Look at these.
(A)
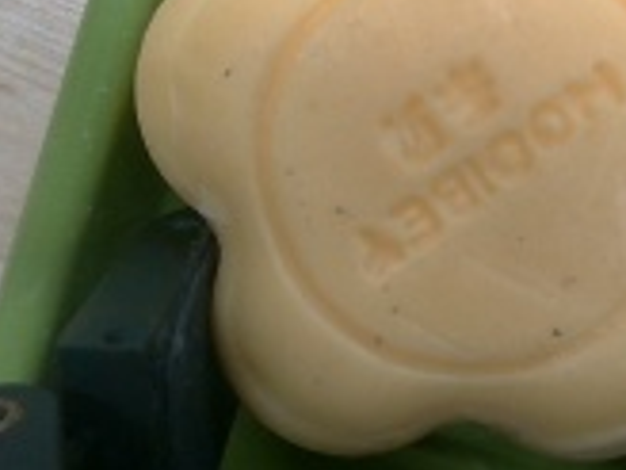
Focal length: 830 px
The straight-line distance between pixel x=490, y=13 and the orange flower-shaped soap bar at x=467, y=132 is 1.0 centimeters.
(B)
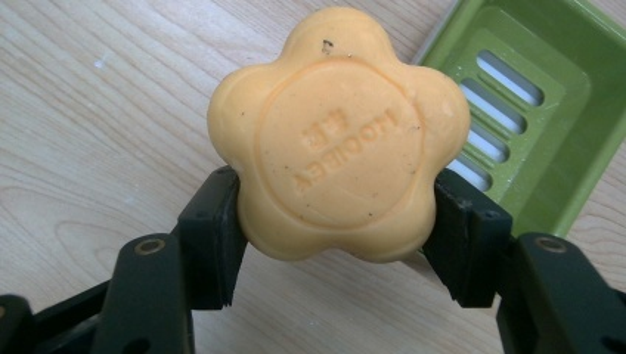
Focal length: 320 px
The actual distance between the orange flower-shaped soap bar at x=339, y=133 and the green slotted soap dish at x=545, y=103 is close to 15.2 centimeters.
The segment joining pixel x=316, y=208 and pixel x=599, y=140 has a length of 14.8 centimeters.
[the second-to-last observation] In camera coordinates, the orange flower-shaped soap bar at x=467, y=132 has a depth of 6.9 centimeters.
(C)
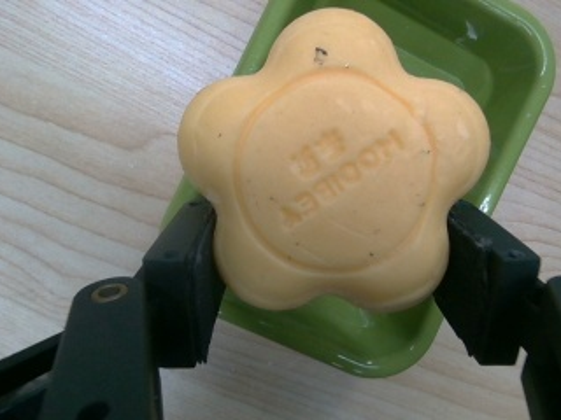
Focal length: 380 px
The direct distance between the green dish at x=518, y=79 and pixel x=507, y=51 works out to 1.1 centimeters.
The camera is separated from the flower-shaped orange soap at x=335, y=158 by 7.0 centimeters.
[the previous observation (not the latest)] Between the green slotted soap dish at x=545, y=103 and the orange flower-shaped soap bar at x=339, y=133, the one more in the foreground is the orange flower-shaped soap bar.
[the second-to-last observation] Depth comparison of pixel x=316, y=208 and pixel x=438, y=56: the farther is pixel x=438, y=56.
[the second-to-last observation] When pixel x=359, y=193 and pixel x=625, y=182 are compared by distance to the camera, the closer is pixel x=359, y=193.
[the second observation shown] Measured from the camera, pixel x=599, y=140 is 14.4 centimeters away.
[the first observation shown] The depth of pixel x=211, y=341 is 8.4 centimeters.
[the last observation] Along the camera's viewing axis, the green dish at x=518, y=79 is 12.6 centimeters out.
